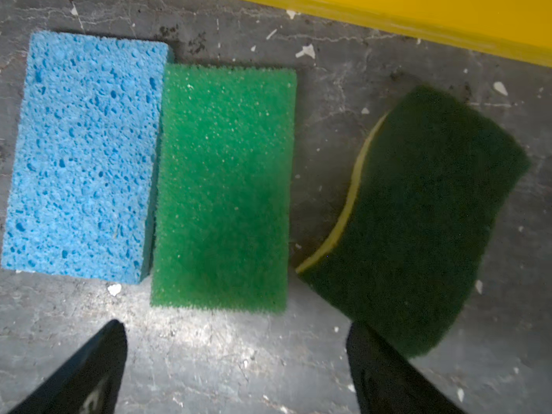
- Suppose a coordinate system puts the green sponge near 226,120 at a higher x than the light blue sponge near 79,228. Toward which image side, left or right, does x increase?
- right
- Moving sideways, through which edge could the light blue sponge near 79,228 leave the frame only after the longer trip: right or left?
- right
